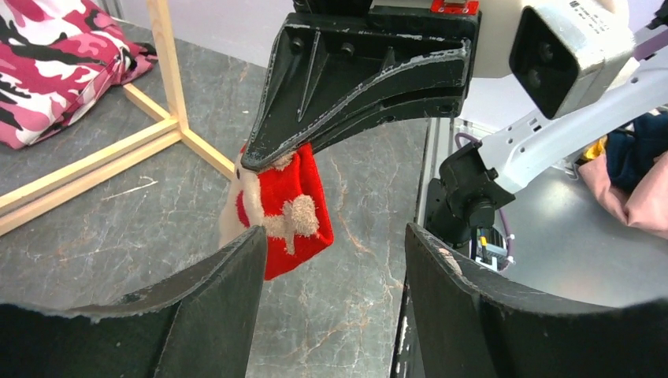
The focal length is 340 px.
- Camera distance of point [26, 23] (cm)? Digits only.
= 51.2
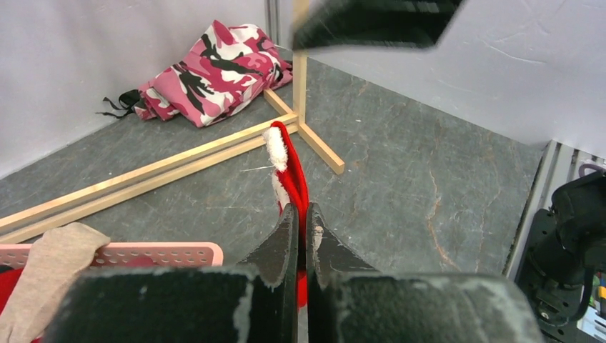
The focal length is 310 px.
- Camera distance of point [283, 203] (cm)? Digits only.
= 14.9
